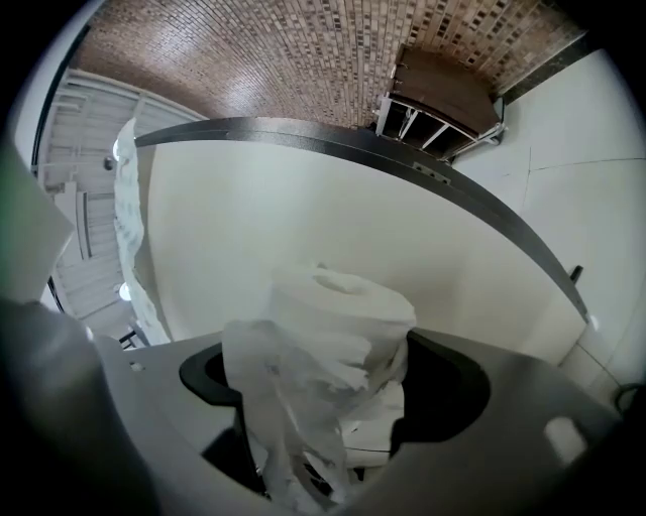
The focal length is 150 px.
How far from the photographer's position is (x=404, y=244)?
0.13 metres

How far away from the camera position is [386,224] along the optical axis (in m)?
0.13

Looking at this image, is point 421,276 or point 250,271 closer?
point 421,276

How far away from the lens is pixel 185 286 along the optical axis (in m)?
0.22

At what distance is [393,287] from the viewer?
147 millimetres

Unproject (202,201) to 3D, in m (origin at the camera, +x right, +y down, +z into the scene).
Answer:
(-0.162, -0.071, 0.167)

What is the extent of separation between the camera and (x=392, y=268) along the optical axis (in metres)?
0.14

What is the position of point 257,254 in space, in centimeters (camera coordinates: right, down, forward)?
(-7.5, 0.1, 16.7)

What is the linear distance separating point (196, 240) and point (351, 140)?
0.24 m

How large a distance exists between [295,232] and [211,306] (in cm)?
20.5

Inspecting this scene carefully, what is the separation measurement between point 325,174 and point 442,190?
0.11 metres

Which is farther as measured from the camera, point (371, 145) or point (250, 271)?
point (250, 271)

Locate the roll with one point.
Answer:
(338, 334)

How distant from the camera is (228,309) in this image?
0.674ft

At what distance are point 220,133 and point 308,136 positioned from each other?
12.2 centimetres

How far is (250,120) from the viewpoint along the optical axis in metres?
0.13

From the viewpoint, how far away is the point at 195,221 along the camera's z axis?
178 mm

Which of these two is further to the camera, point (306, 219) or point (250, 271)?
point (250, 271)
